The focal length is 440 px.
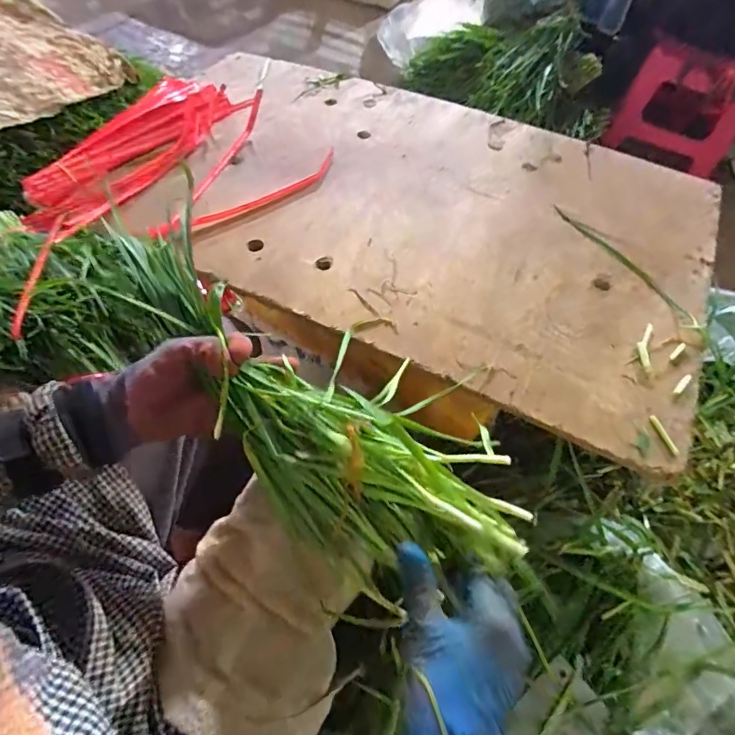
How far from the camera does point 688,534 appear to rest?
0.602 m

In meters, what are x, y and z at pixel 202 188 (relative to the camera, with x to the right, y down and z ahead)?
(-0.235, -0.258, 0.615)

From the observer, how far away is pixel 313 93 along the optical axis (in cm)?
74.5

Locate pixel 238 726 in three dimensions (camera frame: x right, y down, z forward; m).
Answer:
(-0.096, 0.266, 0.341)

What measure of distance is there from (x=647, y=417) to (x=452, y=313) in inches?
9.11

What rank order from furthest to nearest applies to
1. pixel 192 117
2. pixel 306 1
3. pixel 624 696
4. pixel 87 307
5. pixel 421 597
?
pixel 306 1 > pixel 87 307 > pixel 192 117 > pixel 624 696 > pixel 421 597

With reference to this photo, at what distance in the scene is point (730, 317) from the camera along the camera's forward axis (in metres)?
0.664

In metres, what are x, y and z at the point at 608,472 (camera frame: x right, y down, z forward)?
(0.340, 0.145, 0.613)

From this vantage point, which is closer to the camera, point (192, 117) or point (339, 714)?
point (339, 714)

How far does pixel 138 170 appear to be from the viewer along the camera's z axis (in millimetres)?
629

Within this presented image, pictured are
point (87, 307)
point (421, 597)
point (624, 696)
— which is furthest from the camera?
point (87, 307)

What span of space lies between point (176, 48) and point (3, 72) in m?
0.709

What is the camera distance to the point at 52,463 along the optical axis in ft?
1.102

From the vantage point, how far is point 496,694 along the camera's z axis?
266mm

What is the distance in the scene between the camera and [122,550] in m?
0.420

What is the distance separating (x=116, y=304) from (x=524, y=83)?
3.825 feet

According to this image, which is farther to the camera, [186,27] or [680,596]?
[186,27]

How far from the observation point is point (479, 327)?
0.500m

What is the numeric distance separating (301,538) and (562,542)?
32.6cm

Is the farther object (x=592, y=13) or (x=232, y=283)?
(x=592, y=13)

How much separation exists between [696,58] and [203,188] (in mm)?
1371

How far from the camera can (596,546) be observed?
50.2 cm

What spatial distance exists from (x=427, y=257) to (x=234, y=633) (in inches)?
17.33
